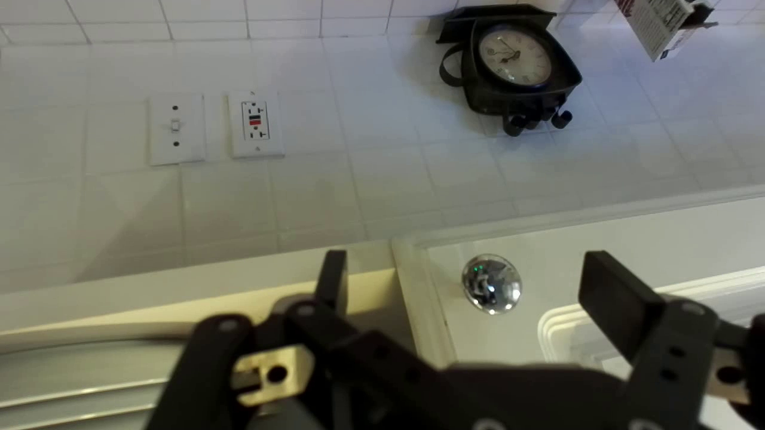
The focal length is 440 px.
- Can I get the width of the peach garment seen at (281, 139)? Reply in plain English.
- I'd need a view that shows the peach garment, and this one doesn't.
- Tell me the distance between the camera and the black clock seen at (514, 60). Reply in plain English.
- It's 69.9 cm away.
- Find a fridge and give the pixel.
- I don't see any fridge in this image.
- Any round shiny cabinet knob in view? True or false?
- True
